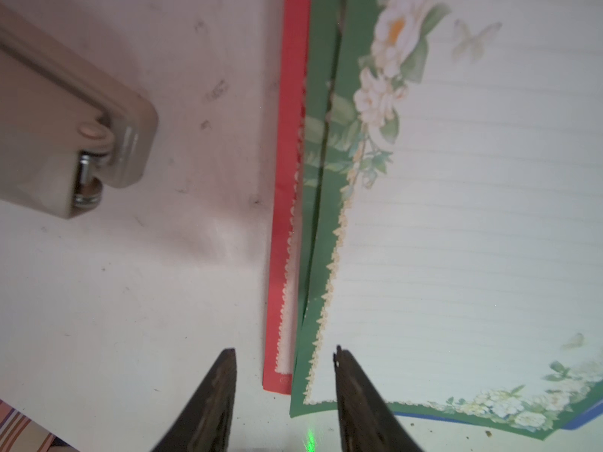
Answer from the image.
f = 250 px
Is my end effector aligned on the green-bordered stationery paper sheet at (476, 269) inside 4 cm? (Y/N)
=> N.
What is the depth gap between the gripper fingertips and the green-bordered stationery paper sheet at (476, 269), along the approach direction only? Report lengths in centimeters. Tell me briefly.
=> 2.4 cm.
